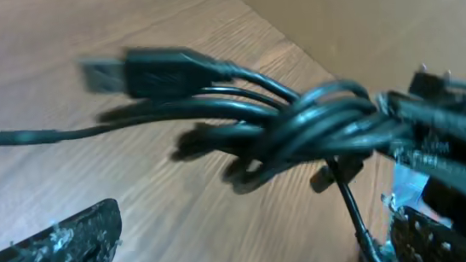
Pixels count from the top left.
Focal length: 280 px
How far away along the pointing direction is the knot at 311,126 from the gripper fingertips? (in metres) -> 0.019 m
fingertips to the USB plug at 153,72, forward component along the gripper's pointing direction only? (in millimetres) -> 20 mm
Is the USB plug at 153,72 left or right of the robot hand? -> Left
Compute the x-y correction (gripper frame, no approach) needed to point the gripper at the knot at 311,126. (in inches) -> 0.8 in right, 1.0 in up
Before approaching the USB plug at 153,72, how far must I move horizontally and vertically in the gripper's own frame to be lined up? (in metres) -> 0.035 m left, 0.045 m up
